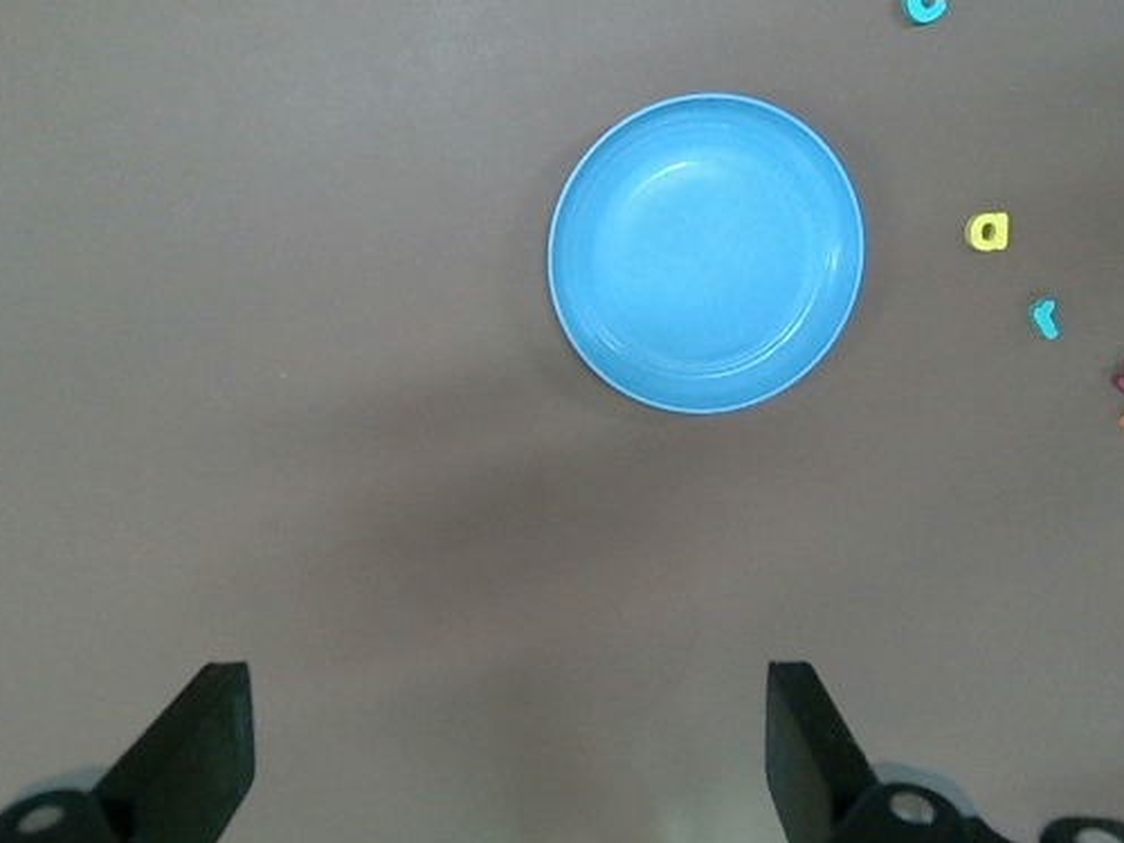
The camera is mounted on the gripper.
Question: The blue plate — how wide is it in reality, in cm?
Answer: 19.6

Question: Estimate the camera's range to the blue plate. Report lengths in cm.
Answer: 55.3

